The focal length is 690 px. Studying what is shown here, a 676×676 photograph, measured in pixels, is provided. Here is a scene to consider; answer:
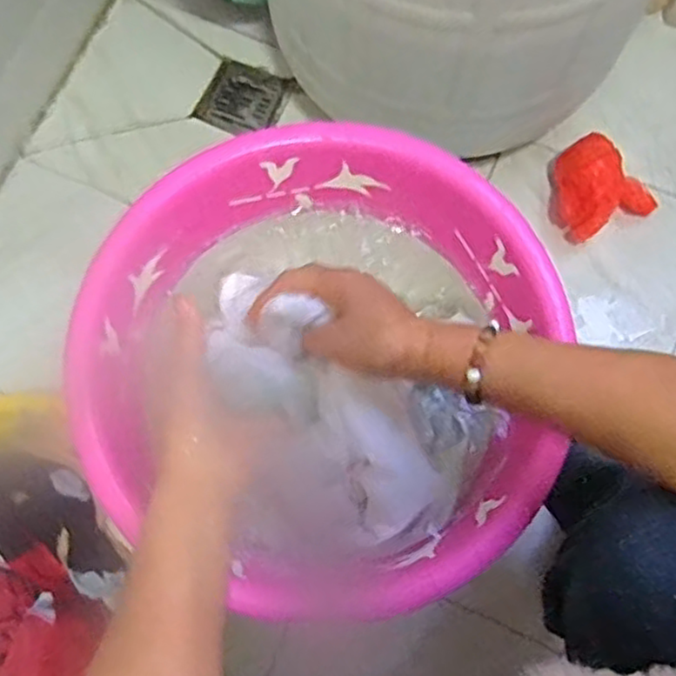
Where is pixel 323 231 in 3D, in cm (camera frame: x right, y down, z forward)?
(-1.3, -8.9, 59.3)

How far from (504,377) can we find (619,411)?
0.066m

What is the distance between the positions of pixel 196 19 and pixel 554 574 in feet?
2.984

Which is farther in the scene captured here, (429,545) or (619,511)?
(429,545)

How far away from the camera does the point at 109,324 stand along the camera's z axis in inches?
20.07

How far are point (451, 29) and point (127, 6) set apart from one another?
0.569 m

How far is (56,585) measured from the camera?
731mm

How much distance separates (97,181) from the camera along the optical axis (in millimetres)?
939

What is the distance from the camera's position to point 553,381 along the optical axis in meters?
0.390

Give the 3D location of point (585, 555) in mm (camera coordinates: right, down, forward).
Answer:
(151, 133, 418)

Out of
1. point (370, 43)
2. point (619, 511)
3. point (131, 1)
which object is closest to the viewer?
point (619, 511)

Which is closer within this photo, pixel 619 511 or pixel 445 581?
pixel 619 511

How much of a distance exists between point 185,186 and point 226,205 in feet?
0.135

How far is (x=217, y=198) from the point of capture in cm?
55.7

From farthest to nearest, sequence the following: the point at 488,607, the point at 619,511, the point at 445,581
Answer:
the point at 488,607
the point at 445,581
the point at 619,511

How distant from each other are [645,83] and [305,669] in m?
0.868

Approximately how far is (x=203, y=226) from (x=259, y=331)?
10.6cm

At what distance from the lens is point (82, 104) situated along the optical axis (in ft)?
3.196

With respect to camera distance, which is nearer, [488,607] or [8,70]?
[488,607]

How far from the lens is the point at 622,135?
953mm

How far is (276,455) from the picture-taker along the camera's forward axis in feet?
1.666

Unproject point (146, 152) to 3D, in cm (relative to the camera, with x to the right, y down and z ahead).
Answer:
(-26.2, -25.1, 95.7)

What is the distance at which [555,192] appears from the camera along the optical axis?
0.924m
